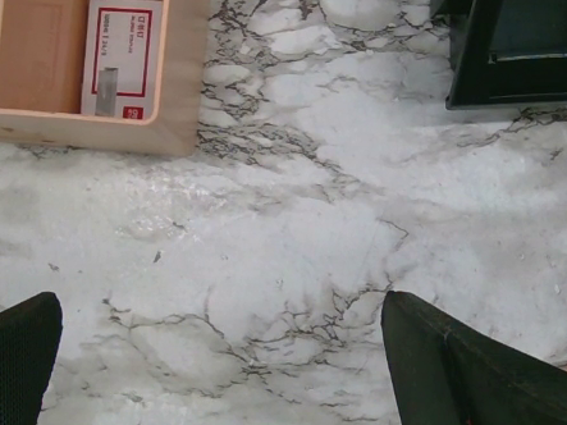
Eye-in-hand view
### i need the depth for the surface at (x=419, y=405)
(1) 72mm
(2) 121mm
(2)

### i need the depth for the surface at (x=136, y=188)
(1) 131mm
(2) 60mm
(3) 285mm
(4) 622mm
(3)

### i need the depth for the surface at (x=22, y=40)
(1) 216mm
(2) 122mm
(1)

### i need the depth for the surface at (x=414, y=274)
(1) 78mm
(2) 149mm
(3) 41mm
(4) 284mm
(4)

